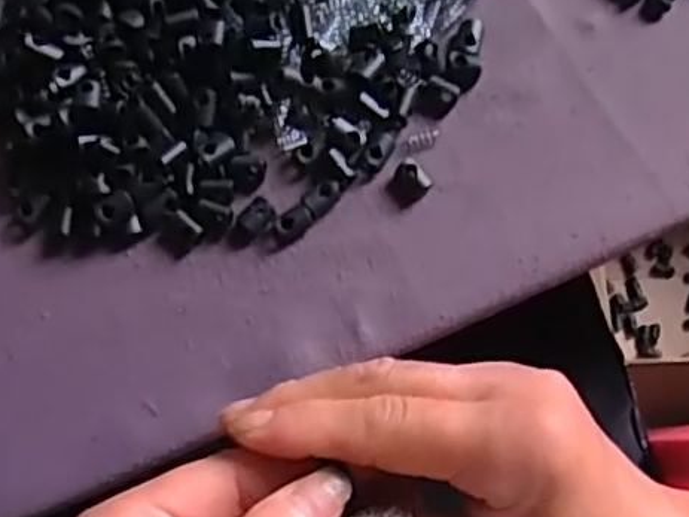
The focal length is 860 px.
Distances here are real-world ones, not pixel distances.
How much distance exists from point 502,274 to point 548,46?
0.347 feet

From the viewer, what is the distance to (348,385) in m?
0.254

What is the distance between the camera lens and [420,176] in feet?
1.170

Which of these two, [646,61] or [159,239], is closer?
[159,239]

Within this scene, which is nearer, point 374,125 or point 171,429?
point 171,429

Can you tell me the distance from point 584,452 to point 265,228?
0.549ft

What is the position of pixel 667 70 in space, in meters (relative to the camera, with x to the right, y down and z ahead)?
(0.140, -0.080, 0.383)

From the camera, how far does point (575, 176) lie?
364 millimetres

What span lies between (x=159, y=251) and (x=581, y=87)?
0.191 metres

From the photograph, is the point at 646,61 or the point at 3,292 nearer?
the point at 3,292

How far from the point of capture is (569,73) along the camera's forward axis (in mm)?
379

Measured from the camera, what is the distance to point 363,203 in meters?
0.357

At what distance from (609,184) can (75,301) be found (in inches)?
8.80

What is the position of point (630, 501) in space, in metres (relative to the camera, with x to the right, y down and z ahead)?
(0.081, 0.069, 0.239)

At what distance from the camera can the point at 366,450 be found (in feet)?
0.771

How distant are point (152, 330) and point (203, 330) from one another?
0.020 m

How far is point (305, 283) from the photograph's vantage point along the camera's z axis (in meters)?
0.346

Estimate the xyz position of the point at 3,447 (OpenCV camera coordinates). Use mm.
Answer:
(-130, 72, 324)

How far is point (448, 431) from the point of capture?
0.758 feet

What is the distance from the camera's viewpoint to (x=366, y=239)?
35.2 centimetres

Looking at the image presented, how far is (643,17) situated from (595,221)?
10.0 cm
